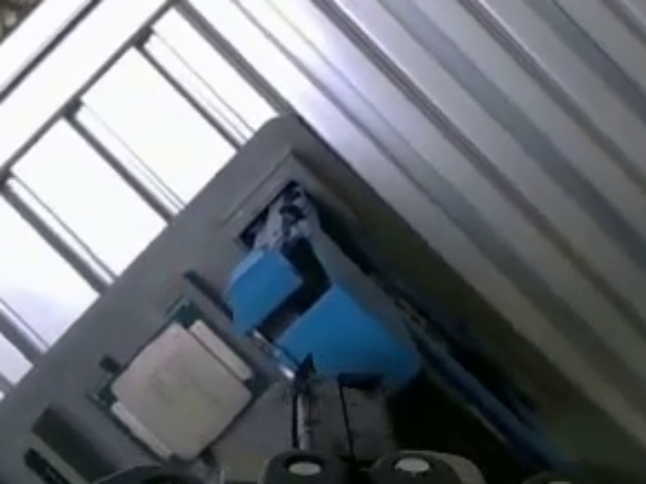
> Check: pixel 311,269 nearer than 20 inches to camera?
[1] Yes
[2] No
1
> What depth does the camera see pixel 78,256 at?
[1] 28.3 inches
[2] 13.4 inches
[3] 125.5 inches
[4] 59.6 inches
2
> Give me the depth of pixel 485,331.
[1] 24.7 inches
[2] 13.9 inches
2
